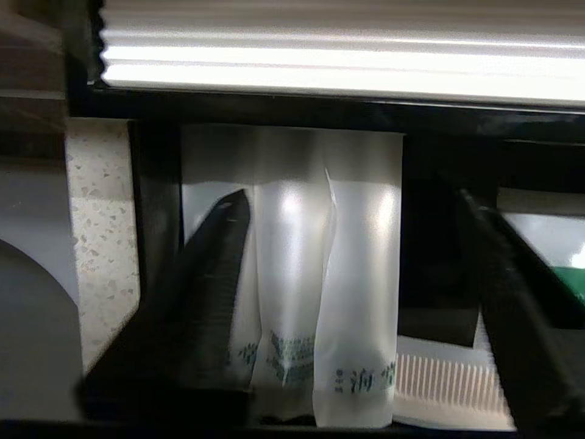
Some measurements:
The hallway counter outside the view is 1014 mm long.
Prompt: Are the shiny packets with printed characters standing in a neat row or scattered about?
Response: They are lined up side by side in a neat row.

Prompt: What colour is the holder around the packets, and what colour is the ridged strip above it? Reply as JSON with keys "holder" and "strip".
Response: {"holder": "black", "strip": "silver"}

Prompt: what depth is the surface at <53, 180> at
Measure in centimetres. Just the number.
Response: 44.5

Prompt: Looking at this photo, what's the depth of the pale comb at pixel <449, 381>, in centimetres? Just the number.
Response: 14.7

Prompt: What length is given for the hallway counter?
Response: 1014 mm

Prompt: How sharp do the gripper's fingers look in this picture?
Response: Dark and blurry

